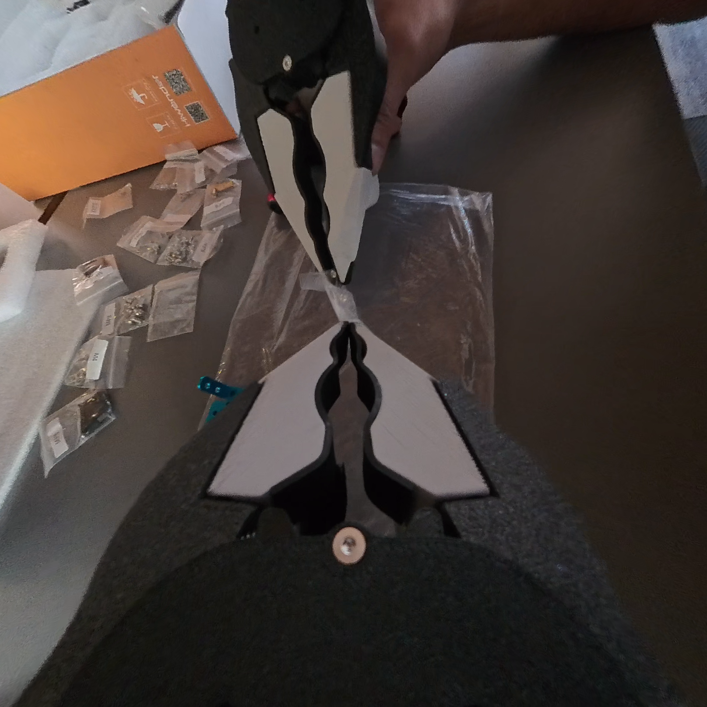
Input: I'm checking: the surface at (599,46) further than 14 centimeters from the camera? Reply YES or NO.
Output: YES
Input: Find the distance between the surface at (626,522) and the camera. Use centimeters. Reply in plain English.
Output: From the viewpoint of this photo, the surface at (626,522) is 12.7 centimeters away.
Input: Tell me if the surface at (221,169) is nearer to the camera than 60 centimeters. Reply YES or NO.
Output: YES
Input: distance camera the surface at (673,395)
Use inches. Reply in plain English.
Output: From the lens, the surface at (673,395) is about 5.5 inches away.
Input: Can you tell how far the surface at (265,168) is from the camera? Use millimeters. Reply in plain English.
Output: Relative to the camera, the surface at (265,168) sits at a depth of 181 millimeters.
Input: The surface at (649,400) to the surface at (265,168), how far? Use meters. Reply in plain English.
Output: The vector from the surface at (649,400) to the surface at (265,168) has a length of 0.241 meters.
